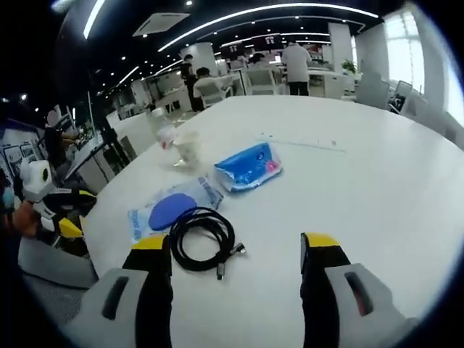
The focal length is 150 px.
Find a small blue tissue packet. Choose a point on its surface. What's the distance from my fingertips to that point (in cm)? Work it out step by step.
Where the fingertips would meet: pixel (247, 234), depth ≈ 12.8 cm
Small blue tissue packet: pixel (245, 170), depth ≈ 32.1 cm
Ahead = object depth - fingertip depth = 32.1 - 12.8 = 19.3 cm
Right of the fingertips ≈ 1.2 cm
Down from the fingertips ≈ -5.8 cm
Straight-line distance = √(ahead² + right² + down²) = √(19.3² + 1.2² + (-5.8)²) = 20.2 cm
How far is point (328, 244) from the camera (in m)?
0.08
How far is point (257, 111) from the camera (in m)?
0.68
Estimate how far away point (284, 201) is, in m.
0.27
